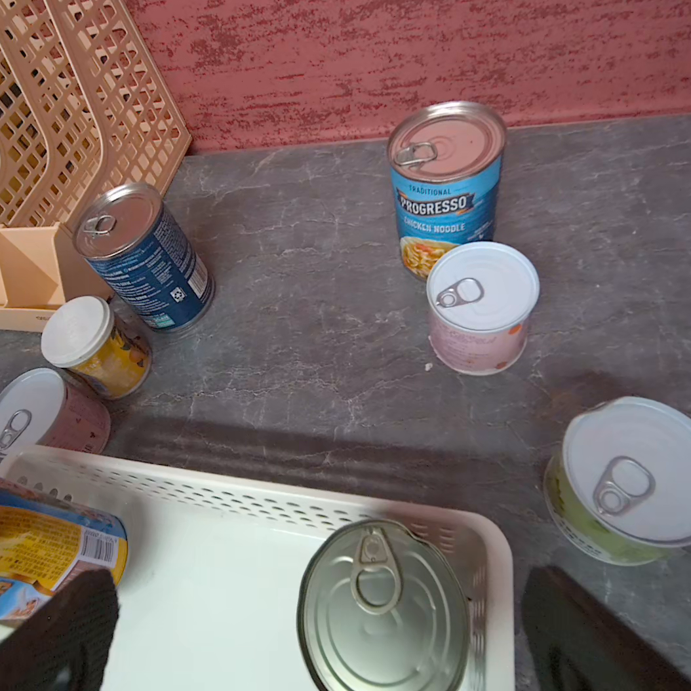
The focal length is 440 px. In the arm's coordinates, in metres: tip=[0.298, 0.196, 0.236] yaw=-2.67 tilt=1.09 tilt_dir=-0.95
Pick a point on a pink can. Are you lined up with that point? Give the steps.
Pink can: pixel (484, 279)
Where the gripper would land if lowered vertically: (389, 634)
Gap right in the picture ~ 0.081 m
Gap up in the picture ~ 0.207 m
Picture right, in the arm's axes = (cos(yaw), sin(yaw)) = (cos(-2.67), sin(-2.67)) = (-0.891, -0.454)
Picture up, in the arm's axes = (-sin(yaw), cos(yaw)) = (0.454, -0.891)
Move = gap right * picture right + gap up * picture up = 0.081 * (-0.891, -0.454) + 0.207 * (0.454, -0.891) = (0.022, -0.221) m
Target = tip + move = (0.298, 0.196) + (0.022, -0.221) = (0.320, -0.025) m
Distance to move = sqrt(0.022**2 + (-0.221)**2) = 0.222 m
Lined up (within 0.02 m)? 0.222 >= 0.02, so no
